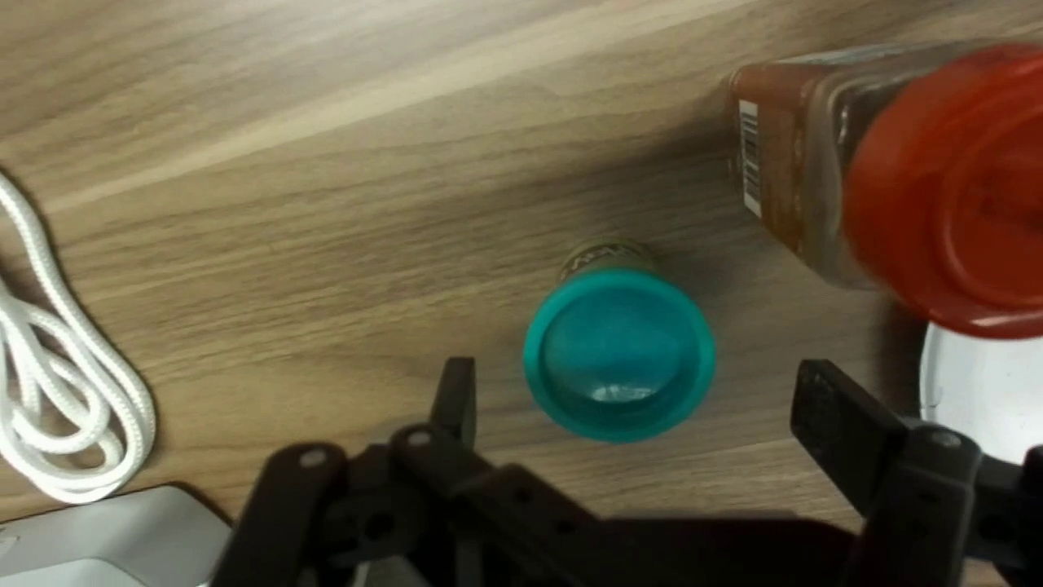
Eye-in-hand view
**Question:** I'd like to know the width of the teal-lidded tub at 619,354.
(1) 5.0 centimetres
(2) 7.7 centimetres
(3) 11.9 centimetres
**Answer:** 1

